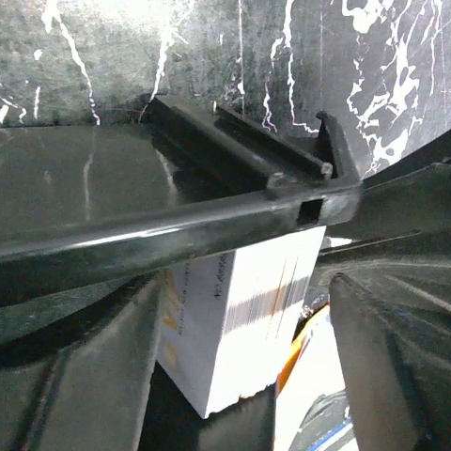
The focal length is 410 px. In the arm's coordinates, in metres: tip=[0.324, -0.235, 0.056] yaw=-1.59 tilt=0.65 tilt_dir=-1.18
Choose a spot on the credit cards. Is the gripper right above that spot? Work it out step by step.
Credit cards: at (236, 328)
Where the gripper would land: (245, 277)
Gap right in the image ≈ -0.015 m
Gap up in the image ≈ -0.001 m
Image right, in the arm's axes = (cos(yaw), sin(yaw)) = (cos(-1.59), sin(-1.59)) = (-0.019, -1.000)
Image up, in the arm's axes = (-sin(yaw), cos(yaw)) = (1.000, -0.019)
Move = gap right × image right + gap up × image up = -0.015 × (-0.019, -1.000) + (-0.001) × (1.000, -0.019) = (-0.001, 0.015) m
New position = tip + move = (0.324, -0.235) + (-0.001, 0.015) = (0.323, -0.220) m
Distance to move = √((-0.001)² + 0.015²) = 0.015 m
Lined up (within 0.02 m)? 0.015 < 0.02, so yes
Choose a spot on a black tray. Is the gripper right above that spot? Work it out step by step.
Black tray: at (144, 225)
Where the gripper would land: (245, 277)
Gap right in the image ≈ -0.041 m
Gap up in the image ≈ 0.055 m
Image right, in the arm's axes = (cos(yaw), sin(yaw)) = (cos(-1.59), sin(-1.59)) = (-0.019, -1.000)
Image up, in the arm's axes = (-sin(yaw), cos(yaw)) = (1.000, -0.019)
Move = gap right × image right + gap up × image up = -0.041 × (-0.019, -1.000) + 0.055 × (1.000, -0.019) = (0.056, 0.040) m
New position = tip + move = (0.324, -0.235) + (0.056, 0.040) = (0.380, -0.195) m
Distance to move = √(0.056² + 0.040²) = 0.069 m
Lined up (within 0.02 m)? 0.069 ≥ 0.02, so no
